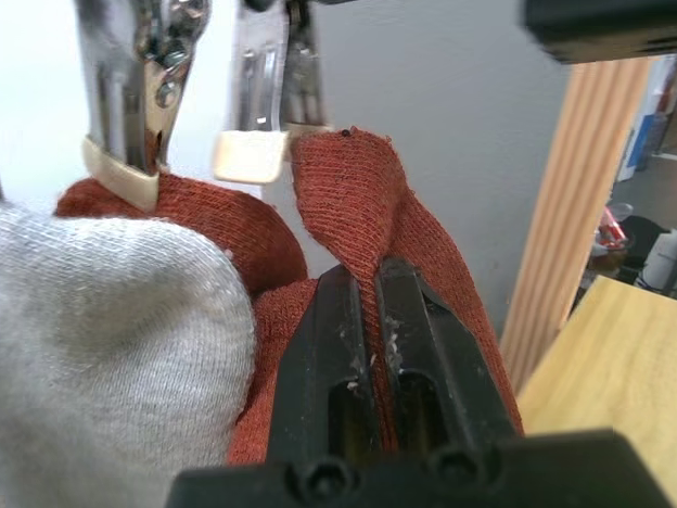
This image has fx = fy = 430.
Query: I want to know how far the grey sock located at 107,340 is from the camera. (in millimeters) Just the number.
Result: 88
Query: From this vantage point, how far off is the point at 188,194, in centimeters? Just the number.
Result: 9.8
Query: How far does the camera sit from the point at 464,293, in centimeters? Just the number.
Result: 11.3
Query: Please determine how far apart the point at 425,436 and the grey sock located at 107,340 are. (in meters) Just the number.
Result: 0.067
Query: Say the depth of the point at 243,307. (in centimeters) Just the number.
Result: 9.3
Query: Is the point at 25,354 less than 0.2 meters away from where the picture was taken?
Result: yes
